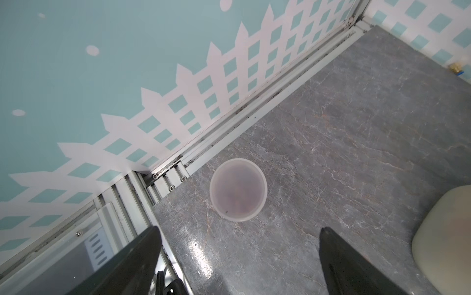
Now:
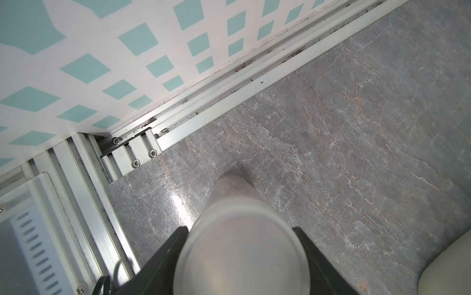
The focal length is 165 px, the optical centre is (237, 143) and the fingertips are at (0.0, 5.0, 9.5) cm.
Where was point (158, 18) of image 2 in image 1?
[189, 90]
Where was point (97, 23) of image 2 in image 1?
[159, 98]
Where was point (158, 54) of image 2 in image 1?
[187, 110]
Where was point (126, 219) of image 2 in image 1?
[168, 229]
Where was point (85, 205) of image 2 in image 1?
[137, 223]
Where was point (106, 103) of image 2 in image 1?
[153, 146]
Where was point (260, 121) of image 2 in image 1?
[257, 142]
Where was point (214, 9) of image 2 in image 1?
[219, 79]
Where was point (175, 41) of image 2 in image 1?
[197, 101]
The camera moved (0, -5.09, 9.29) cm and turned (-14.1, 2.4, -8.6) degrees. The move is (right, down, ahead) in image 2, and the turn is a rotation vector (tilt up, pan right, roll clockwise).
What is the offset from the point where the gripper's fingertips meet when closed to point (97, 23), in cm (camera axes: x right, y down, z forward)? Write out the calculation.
In image 1: (159, 98)
Lens distortion: small
Corrected for the turn = (159, 98) rotated by (14.1, -2.4, 8.6) degrees = (153, 35)
Shift in x = 153 − 97 = 56 px
Pixels from centre = 153 − 237 = -84 px
Depth = (focal length × move right − pixels from centre × move ahead) ÷ shift = (165 × 0 − (-84) × 9.29) ÷ 56 = (0 − (-780.36)) ÷ 56 = 780.36 ÷ 56 = 13.9 cm
Right of the camera ≈ -11.9 cm
Down from the camera ≈ -9.5 cm
From the fingertips = (right, down, depth) − fingertips = (-11.9, -9.5, 13.9) − (0.0, 5.0, 9.5) = (-11.9, -14.5, 4.4) cm
Is that point where the fingertips would close? no
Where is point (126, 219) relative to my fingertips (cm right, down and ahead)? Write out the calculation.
In image 1: (168, 229)
Lens distortion: small
Corrected for the turn = (168, 229) rotated by (14.1, -2.4, 8.6) degrees = (157, 173)
Shift in y = 173 − 219 = -46 px
Pixels from centre = 173 − 143 = 30 px
Depth = (focal length × move down − pixels from centre × move ahead) ÷ shift = (165 × (-5.09) − 30 × 9.29) ÷ (-46) = (-839.85 − 278.7) ÷ (-46) = -1118.55 ÷ (-46) = 24.3 cm
Right of the camera ≈ -16.4 cm
Down from the camera ≈ 10.6 cm
From the fingertips = (right, down, depth) − fingertips = (-16.4, 10.6, 24.3) − (0.0, 5.0, 9.5) = (-16.4, 5.6, 14.8) cm
Is that point where the fingertips would close? no
